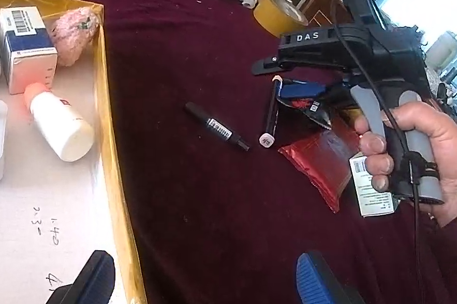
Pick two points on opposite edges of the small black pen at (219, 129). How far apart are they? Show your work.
Actual size: about 7.0 cm
Edges: (185, 104), (248, 150)
Size in the image = sqrt((248 - 185)^2 + (150 - 104)^2) = 78 px
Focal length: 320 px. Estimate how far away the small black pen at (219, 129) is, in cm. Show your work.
Distance from the camera = focal length * actual size / size in the image = 320 * 7.0 / 78 = 28.7 cm
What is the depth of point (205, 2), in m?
0.492
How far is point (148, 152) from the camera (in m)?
0.230
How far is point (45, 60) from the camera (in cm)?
19.1
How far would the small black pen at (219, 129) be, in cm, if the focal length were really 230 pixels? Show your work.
Distance from the camera = focal length * actual size / size in the image = 230 * 7.0 / 78 = 20.6 cm
